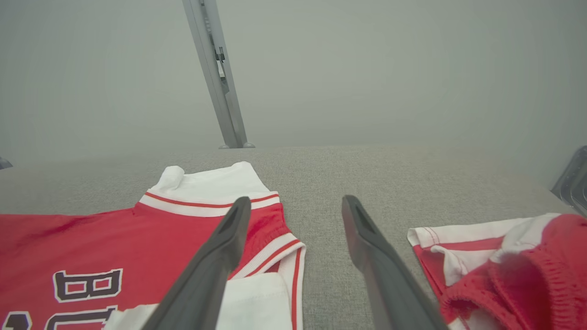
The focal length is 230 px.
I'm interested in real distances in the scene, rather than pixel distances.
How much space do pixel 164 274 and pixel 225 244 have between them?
0.140 metres

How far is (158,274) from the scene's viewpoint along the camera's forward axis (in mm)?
181

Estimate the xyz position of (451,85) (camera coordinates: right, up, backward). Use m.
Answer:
(0.388, 0.238, -0.542)

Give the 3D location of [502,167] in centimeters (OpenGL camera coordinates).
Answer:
(29.1, 2.3, -30.6)

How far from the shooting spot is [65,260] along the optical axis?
0.198 m

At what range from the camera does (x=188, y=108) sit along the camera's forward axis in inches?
25.63

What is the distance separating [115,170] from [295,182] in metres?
0.303

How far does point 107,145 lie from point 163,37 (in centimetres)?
44.2

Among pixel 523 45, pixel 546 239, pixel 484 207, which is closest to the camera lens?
pixel 546 239

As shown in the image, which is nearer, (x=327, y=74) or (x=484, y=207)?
(x=484, y=207)

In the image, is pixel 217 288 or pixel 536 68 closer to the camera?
pixel 217 288

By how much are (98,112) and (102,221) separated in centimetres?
65.4

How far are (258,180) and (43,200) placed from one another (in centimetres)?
30.6

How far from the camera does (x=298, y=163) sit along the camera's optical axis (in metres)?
0.336

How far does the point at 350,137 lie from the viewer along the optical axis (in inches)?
25.91

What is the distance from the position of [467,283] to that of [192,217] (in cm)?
23.5

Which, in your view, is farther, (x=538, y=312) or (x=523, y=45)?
(x=523, y=45)

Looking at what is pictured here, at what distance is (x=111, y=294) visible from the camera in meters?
0.170

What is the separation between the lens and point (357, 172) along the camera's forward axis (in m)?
0.302

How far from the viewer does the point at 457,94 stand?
0.551 meters

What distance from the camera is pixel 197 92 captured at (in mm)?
622

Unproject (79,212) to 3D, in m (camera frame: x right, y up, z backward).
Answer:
(-0.261, -0.036, -0.269)

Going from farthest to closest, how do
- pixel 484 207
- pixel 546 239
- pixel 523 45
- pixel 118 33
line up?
pixel 118 33
pixel 523 45
pixel 484 207
pixel 546 239
